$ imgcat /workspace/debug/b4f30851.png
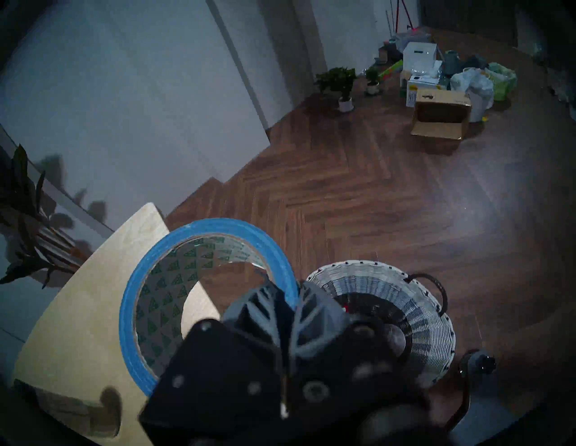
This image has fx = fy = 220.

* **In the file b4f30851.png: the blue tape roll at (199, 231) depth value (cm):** 12.2
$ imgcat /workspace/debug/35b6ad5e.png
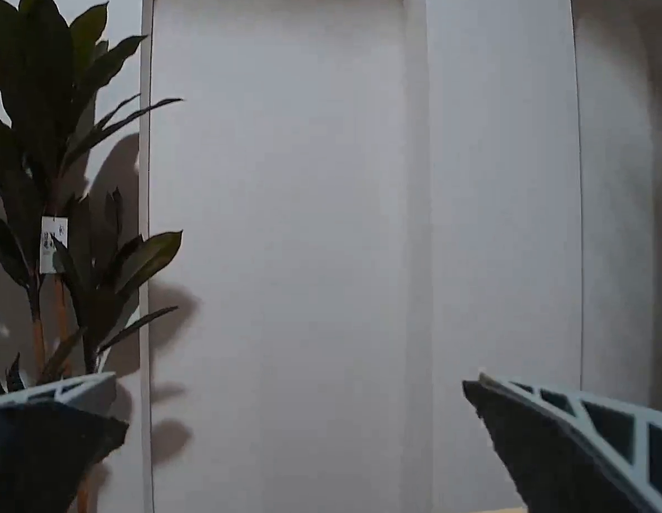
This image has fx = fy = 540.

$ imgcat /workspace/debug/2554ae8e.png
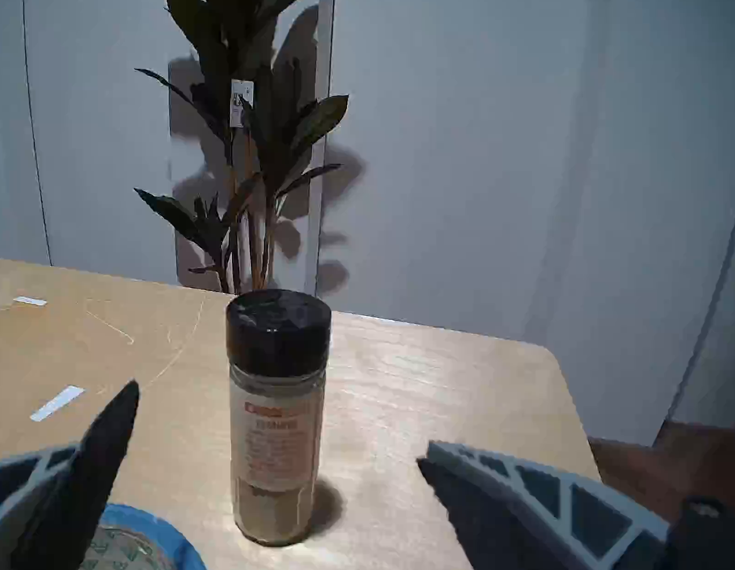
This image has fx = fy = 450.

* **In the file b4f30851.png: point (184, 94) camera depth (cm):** 115.7
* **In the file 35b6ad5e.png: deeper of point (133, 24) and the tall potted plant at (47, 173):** point (133, 24)
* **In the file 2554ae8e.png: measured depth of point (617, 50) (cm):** 122.7
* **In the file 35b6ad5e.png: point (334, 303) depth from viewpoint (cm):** 168.2
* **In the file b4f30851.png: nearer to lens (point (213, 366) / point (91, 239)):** point (213, 366)
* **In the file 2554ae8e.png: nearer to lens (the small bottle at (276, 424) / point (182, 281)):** small bottle at (276, 424)
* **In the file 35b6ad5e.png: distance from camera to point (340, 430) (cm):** 169.9
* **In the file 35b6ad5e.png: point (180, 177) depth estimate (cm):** 157.5
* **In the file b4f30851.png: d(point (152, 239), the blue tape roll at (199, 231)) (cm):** 23.0
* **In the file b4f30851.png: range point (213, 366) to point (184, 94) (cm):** 145.5
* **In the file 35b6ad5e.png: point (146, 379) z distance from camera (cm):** 148.5
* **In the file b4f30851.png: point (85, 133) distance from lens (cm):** 103.3
